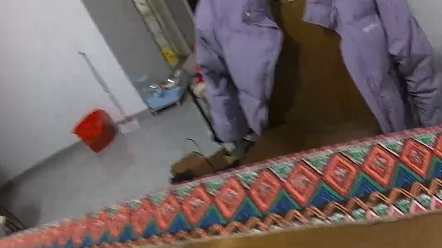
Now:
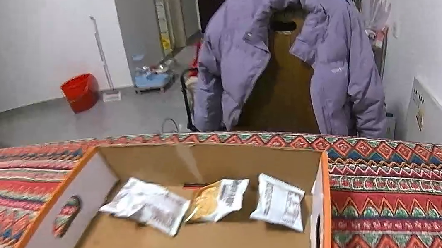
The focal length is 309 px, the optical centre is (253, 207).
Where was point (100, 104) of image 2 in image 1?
[118, 137]
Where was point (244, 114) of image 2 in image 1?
[272, 112]
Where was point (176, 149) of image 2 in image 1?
out of view
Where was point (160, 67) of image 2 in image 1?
[169, 81]
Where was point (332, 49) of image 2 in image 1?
[355, 3]
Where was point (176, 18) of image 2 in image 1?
[172, 27]
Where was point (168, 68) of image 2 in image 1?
[179, 80]
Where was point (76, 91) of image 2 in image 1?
[90, 131]
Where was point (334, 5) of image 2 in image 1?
out of view
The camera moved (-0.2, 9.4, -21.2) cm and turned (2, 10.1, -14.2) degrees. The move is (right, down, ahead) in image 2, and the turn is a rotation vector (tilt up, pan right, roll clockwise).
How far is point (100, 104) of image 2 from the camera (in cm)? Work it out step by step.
Match in image 1: (118, 137)
Lens distortion: too large to triangulate
Depth by eye ≈ 250.2 cm
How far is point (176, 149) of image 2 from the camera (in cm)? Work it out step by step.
Match in image 1: out of view, so can't triangulate
Depth by eye ≈ 39.3 cm
